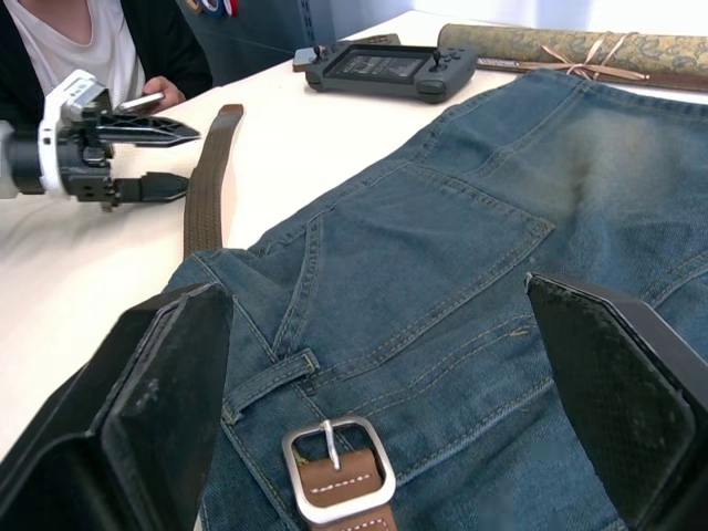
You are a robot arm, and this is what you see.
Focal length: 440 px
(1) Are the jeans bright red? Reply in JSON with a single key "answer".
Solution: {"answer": "no"}
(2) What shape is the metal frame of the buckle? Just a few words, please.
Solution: Rectangular with rounded corners
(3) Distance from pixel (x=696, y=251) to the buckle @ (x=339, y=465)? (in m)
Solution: 0.235
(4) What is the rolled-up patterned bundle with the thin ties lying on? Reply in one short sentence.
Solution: It is lying on the white table.
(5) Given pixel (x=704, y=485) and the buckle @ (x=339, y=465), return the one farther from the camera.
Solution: buckle @ (x=339, y=465)
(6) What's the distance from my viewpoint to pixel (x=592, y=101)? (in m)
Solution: 0.412
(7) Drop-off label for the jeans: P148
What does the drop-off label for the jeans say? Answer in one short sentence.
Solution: The drop-off label for the jeans says P148.
